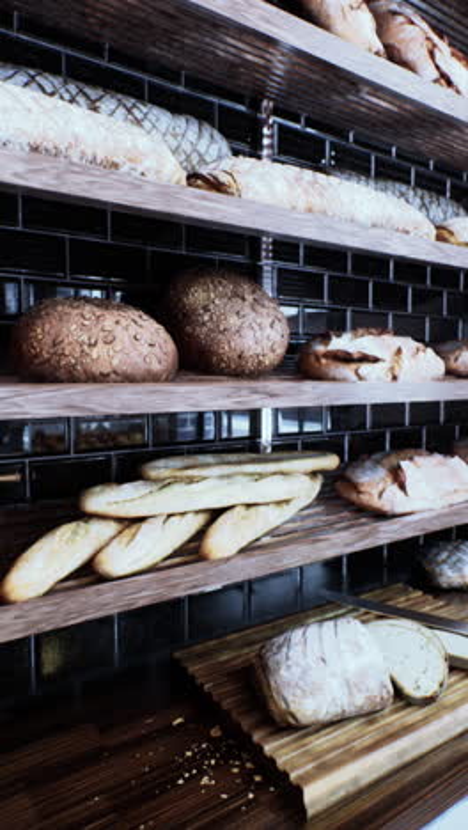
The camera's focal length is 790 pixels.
[INFO] the round seeded loaf at (91, 344) tip-to-tip length (millimeters): 204
[INFO] the crusty bread loaf at (312, 194) len (millimeters): 366
[INFO] lens-to-crusty bread loaf at (312, 194) distance (millimeters): 1165
